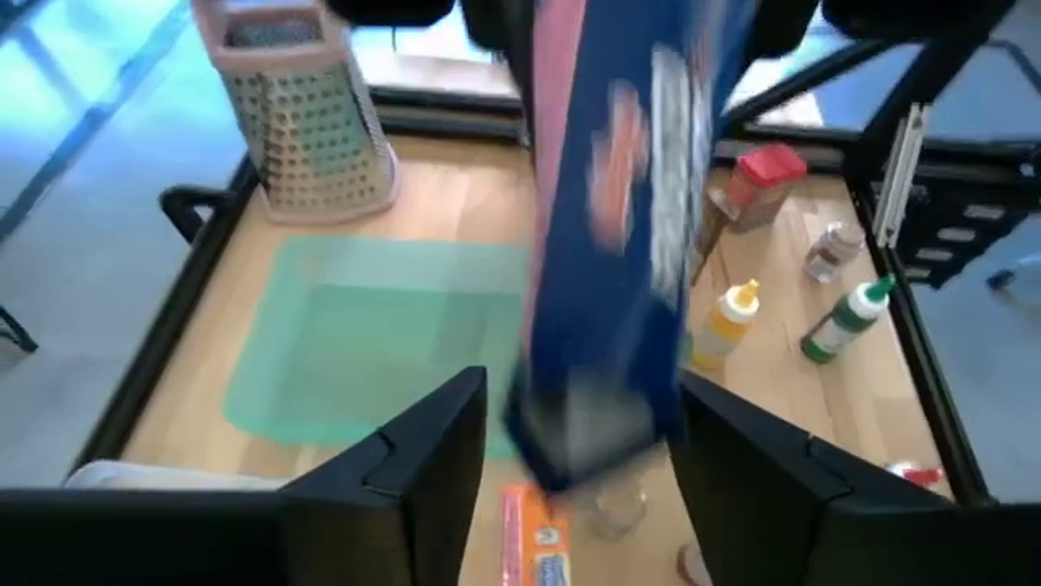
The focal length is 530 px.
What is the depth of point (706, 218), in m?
0.489
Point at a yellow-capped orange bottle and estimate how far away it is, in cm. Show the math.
Position in the image: (736, 310)
Edges: (709, 313), (744, 334)
Span in the image = √((744 − 709)² + (334 − 313)²) = 41 px
Physical span ≈ 3.4 cm
Depth = focal length × physical span / span in the image = 530 × 3.4 / 41 = 44.0 cm
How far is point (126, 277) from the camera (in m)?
1.528
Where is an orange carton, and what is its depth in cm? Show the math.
Position in the image: (532, 555)
Edges: (503, 534), (568, 534)
Span in the image = 568 − 503 = 65 px
Physical span ≈ 3.8 cm
Depth = focal length × physical span / span in the image = 530 × 3.8 / 65 = 31.0 cm
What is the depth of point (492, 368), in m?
0.497
